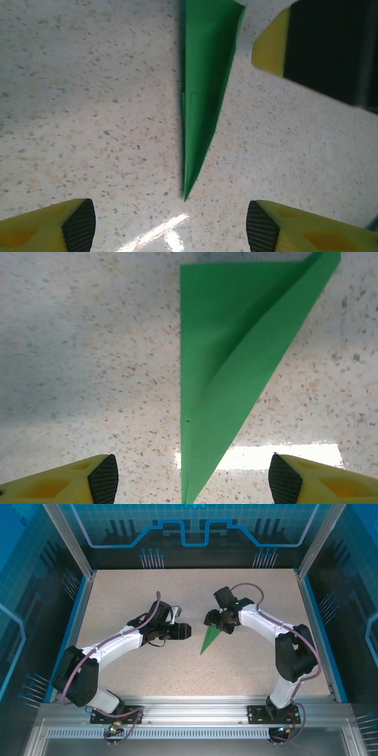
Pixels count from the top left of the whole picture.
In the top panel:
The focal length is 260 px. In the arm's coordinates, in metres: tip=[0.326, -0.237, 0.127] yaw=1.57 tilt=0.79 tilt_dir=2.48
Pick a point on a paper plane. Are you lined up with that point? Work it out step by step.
Paper plane: at (205, 86)
Going straight down, the gripper lands at: (89, 179)
Error right in the picture: about 0.106 m
Error up in the picture: about 0.085 m
Picture right, in the arm's axes = (cos(yaw), sin(yaw)) = (cos(1.57), sin(1.57)) = (0.001, 1.000)
Picture up, in the arm's axes = (-sin(yaw), cos(yaw)) = (-1.000, 0.001)
Move = error right * picture right + error up * picture up = 0.106 * (0.001, 1.000) + 0.085 * (-1.000, 0.001) = (-0.085, 0.106) m
Target = tip + move = (0.326, -0.237) + (-0.085, 0.106) = (0.241, -0.131) m
Length of the move = sqrt((-0.085)^2 + 0.106^2) = 0.136 m
Lined up (within 0.02 m)? 0.136 >= 0.02, so no
